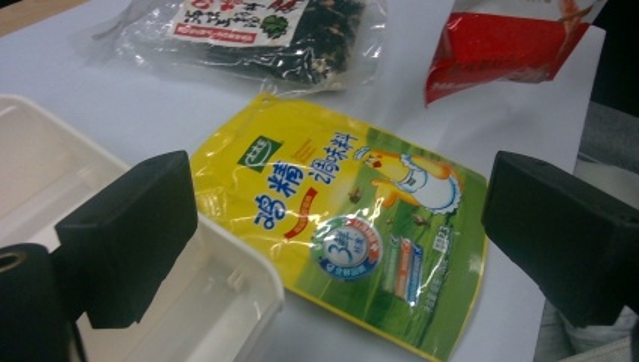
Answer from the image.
Estimate how far from the lens the white container at pixel (226, 300) is. Measure in centimeters. Use a full sentence.
The white container at pixel (226, 300) has a depth from the camera of 18.5 centimeters.
What is the true 3D distance from the red bag at pixel (511, 46) to the yellow pouch at pixel (353, 234) (centimeters)? Use a full sentence.
The estimated distance from the yellow pouch at pixel (353, 234) to the red bag at pixel (511, 46) is 16.1 centimeters.
What's nearer the camera in this picture, the surface at (473, 145) or the red bag at pixel (511, 46)? Use a full sentence.
Between the surface at (473, 145) and the red bag at pixel (511, 46), the lens is nearest to the red bag at pixel (511, 46).
Out of the seaweed bag at pixel (249, 38) and the yellow pouch at pixel (353, 234), which one is the farther away? Use a full sentence.
Measured from the camera, the farther of the seaweed bag at pixel (249, 38) and the yellow pouch at pixel (353, 234) is the seaweed bag.
Okay, how far behind the surface at (177, 165) does the surface at (413, 163) sit (centimeters)? Use a full sentence.
The depth of the surface at (413, 163) minus the depth of the surface at (177, 165) comes out to 15.4 centimeters.
Using depth, how far is the white container at pixel (226, 300) from the surface at (177, 165) (centimeters)? Use a full sentence.
The estimated distance from the surface at (177, 165) to the white container at pixel (226, 300) is 12.6 centimeters.
please estimate depth for the surface at (418, 88)
Measure in centimeters. Use a full sentence.
The camera is separated from the surface at (418, 88) by 31.4 centimeters.
Distance from camera: which is greater, the surface at (136, 343) or the surface at (181, 112)? Use a full sentence.
Of the pair the surface at (136, 343) and the surface at (181, 112), the one farther out is the surface at (181, 112).
